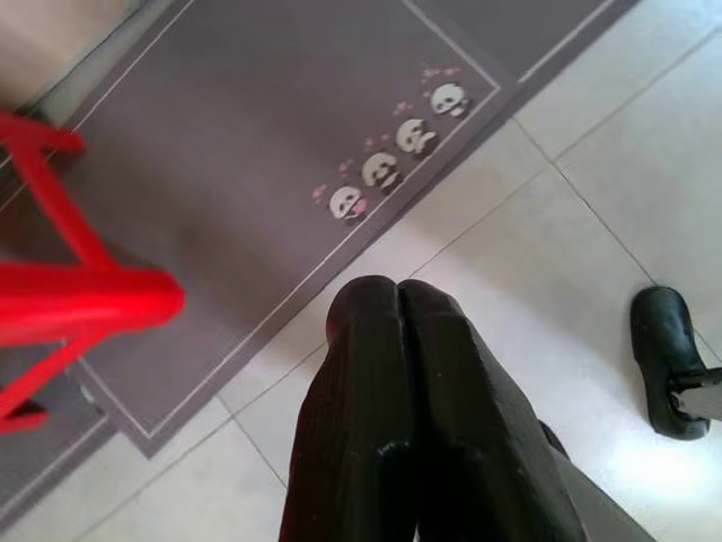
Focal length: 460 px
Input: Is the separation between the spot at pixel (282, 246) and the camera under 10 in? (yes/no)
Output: No.
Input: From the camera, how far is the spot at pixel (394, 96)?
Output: It's roughly 62.1 cm from the lens.
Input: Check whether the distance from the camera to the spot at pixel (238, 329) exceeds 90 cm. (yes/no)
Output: No.
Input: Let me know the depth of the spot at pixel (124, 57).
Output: About 66.8 cm from the camera.
